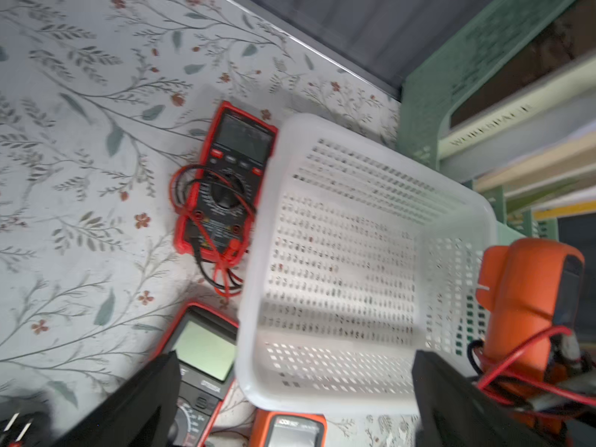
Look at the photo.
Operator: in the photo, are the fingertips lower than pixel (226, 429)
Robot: No.
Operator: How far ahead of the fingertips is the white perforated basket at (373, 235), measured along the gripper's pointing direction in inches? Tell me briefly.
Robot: 11.4 inches.
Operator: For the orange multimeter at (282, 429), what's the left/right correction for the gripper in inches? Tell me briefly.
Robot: About 0.5 inches left.
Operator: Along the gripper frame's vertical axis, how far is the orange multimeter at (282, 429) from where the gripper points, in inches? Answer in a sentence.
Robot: The up/down offset of the orange multimeter at (282, 429) from the tool axis, in the tool frame, is 8.6 inches down.
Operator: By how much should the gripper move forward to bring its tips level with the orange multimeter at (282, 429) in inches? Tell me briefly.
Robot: 3.3 inches in the pointing direction.
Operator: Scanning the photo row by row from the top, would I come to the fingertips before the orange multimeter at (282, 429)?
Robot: Yes.
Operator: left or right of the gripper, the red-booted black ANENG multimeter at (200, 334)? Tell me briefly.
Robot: Left, judging by the image.
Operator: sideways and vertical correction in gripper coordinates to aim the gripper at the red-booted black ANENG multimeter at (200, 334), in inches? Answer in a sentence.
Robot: Move the gripper 3.7 inches left and 4.8 inches down.
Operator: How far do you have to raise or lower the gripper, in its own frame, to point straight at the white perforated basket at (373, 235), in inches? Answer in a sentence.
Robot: In the tool frame, the vertical correction needed to align with the white perforated basket at (373, 235) is 4.3 inches down.
